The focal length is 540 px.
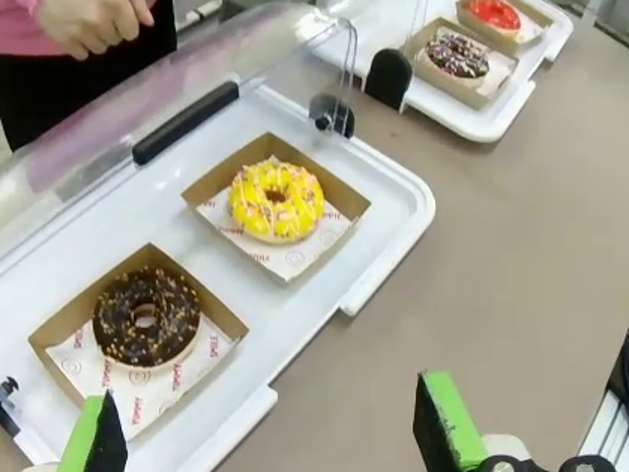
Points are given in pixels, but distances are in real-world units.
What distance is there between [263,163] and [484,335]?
292mm

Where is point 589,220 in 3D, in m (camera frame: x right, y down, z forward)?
(0.343, -0.018, 0.618)

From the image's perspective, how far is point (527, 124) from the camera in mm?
700

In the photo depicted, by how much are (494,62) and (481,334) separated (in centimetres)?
43.1

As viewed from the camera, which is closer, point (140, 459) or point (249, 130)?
point (140, 459)

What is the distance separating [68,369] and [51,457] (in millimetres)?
85

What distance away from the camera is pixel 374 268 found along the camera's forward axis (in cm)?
50.8

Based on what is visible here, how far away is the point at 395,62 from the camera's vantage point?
0.632m

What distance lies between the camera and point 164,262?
0.476 m

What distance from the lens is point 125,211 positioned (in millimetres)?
532

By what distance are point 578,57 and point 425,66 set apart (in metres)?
0.351

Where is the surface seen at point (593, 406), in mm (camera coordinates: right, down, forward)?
(285, 170, 481)

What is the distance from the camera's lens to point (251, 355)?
0.461 m

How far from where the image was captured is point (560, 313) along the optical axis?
0.538m

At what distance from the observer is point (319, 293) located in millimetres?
506

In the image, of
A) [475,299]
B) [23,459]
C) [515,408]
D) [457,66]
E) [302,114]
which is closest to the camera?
[23,459]

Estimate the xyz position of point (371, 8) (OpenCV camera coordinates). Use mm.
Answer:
(73, -269, 607)

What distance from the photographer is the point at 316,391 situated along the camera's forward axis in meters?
0.457

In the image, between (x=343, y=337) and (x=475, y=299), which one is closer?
(x=343, y=337)

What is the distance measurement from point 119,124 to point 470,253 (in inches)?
15.00

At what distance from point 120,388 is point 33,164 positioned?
203mm

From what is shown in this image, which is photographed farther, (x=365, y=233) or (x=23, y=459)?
(x=365, y=233)

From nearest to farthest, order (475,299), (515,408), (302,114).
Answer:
(515,408)
(475,299)
(302,114)
